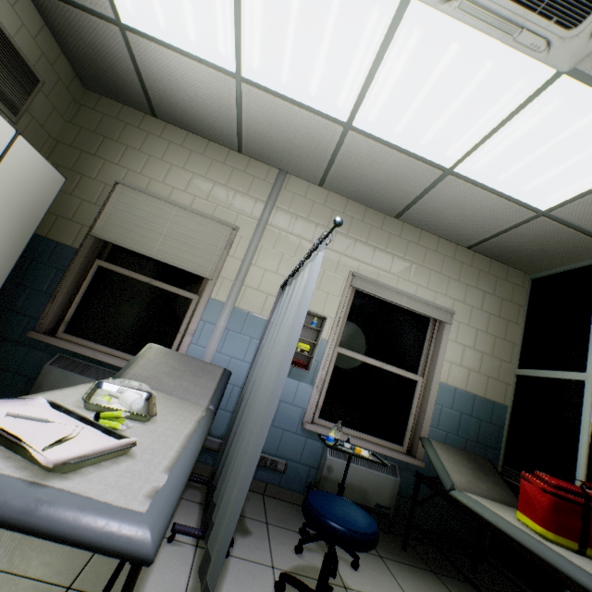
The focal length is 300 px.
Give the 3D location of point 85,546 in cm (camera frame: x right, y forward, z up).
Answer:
(-48, 67, -57)

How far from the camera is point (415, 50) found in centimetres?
187

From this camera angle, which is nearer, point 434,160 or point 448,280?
point 434,160

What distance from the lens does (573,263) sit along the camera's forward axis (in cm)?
331

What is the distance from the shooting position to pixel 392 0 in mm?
1674

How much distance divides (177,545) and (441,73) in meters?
3.40

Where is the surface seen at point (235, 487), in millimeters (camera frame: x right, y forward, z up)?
(-290, 1417, -919)

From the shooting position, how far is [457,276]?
365 cm

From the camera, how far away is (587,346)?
2896mm

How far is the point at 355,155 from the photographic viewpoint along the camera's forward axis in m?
2.87

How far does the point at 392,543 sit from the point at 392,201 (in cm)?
343

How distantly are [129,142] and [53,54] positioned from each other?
878 millimetres

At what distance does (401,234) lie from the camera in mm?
3627

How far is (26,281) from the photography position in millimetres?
2830

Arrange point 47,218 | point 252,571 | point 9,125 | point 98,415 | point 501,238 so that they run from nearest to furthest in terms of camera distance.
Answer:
point 98,415, point 252,571, point 9,125, point 47,218, point 501,238

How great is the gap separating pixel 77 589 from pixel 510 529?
2.41 meters

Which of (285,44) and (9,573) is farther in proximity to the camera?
(285,44)

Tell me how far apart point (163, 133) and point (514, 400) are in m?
5.05

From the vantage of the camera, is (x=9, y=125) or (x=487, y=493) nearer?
(x=9, y=125)

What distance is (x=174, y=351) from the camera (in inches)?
106

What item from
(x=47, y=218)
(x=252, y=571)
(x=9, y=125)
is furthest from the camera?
(x=47, y=218)

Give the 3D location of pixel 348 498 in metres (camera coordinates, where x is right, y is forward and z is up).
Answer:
(0.50, 2.85, -1.94)

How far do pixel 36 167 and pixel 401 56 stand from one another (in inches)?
112
